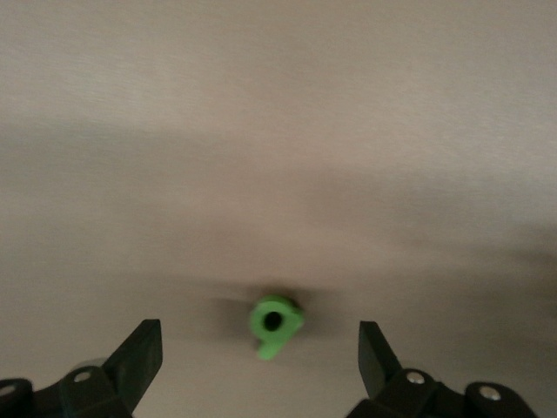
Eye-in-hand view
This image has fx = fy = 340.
1. What's the range from the camera to the surface at (x=360, y=185)? Measure in centimetres. Digits only.
16.8
2. How much is the distance from the surface at (x=389, y=360) to the surface at (x=194, y=156)? Measure in centimetres. Digits only.
12.3
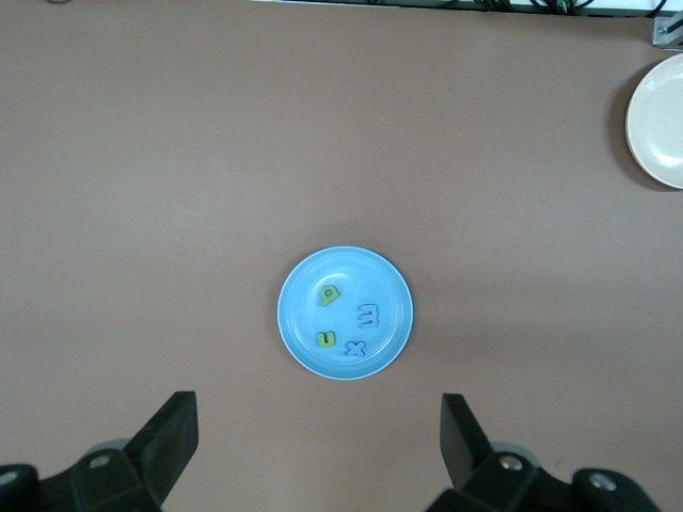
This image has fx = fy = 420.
3. What's the range from the camera to the surface at (x=533, y=36)? Measure in centimetres. Digits only.
62.0
4. How much is the distance from the surface at (x=533, y=36) to the surface at (x=131, y=401)? Measure in centimetres. Digits only.
83.1
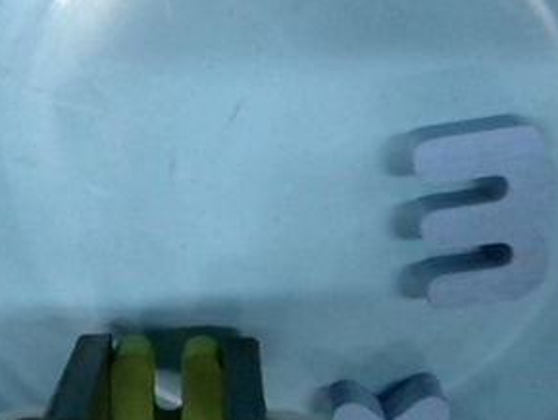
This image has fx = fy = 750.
5. What's the range from the camera to the surface at (x=480, y=274)? Measure in centimetres. Digits only.
15.1
6. How much is the distance from the surface at (x=543, y=101) to the surface at (x=458, y=419)? Measure in centimetres. Digits only.
7.1
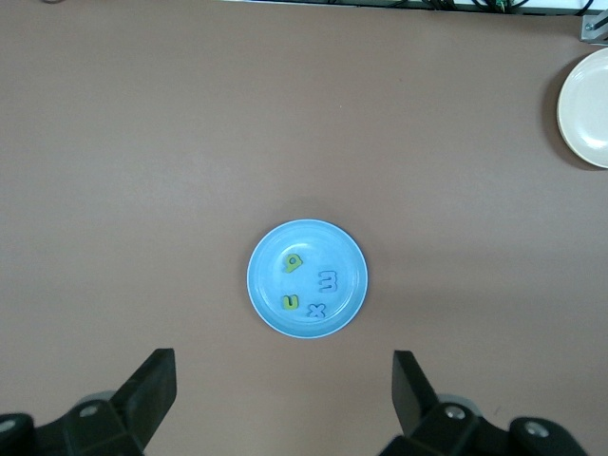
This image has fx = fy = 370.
7. What's the range from the camera to the surface at (x=590, y=63)? Measure in centimetres. Digits only.
60.3
8. How much is the distance from the surface at (x=539, y=105) to the surface at (x=592, y=389)? Measure in centimetres. Digits only.
50.7
